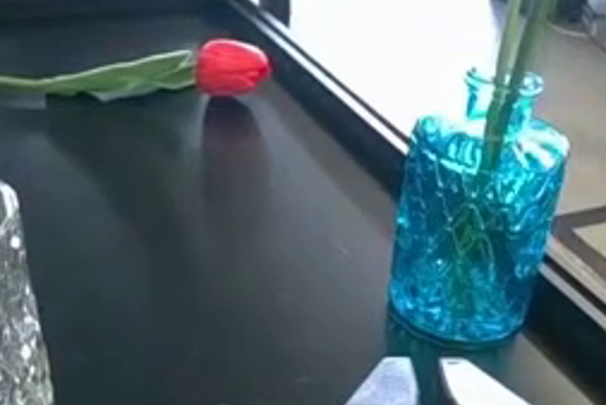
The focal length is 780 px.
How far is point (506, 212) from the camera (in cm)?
29.8
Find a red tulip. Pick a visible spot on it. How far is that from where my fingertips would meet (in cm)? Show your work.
Where the fingertips would meet: pixel (441, 399), depth ≈ 10.9 cm
Red tulip: pixel (231, 61), depth ≈ 48.6 cm
Forward = object depth − fingertip depth = 48.6 − 10.9 = 37.7 cm
Right of the fingertips ≈ -9.4 cm
Down from the fingertips ≈ -14.6 cm
Total distance = √(forward² + right² + down²) = √(37.7² + (-9.4)² + (-14.6)²) = 41.5 cm
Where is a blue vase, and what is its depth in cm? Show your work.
Position in the image: (475, 204)
Opposite edges: (402, 188), (550, 221)
Size in pixels = √((550 − 402)² + (221 − 188)²) = 152 px
Physical size ≈ 6.0 cm
Depth = focal length × physical size ÷ size in pixels = 780 × 6.0 ÷ 152 = 30.8 cm
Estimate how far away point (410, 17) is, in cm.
324.4
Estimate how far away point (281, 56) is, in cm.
55.4
